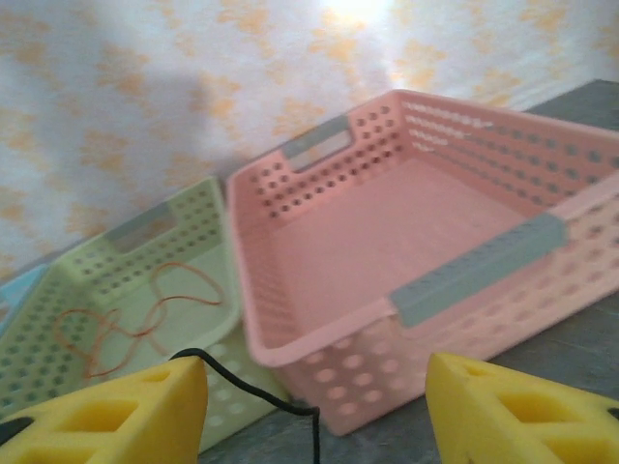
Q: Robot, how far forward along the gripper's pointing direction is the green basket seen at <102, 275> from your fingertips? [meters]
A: 0.306 meters.
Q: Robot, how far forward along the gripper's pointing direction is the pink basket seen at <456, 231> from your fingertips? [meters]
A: 0.203 meters.
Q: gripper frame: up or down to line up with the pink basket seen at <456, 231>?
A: Down.
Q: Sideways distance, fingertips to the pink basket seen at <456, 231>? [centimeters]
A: Right 11.5 centimeters.
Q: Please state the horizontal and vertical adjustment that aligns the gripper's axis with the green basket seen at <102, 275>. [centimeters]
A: Left 25.0 centimeters, down 17.2 centimeters.
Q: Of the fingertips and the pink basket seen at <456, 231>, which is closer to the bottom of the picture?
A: The fingertips.
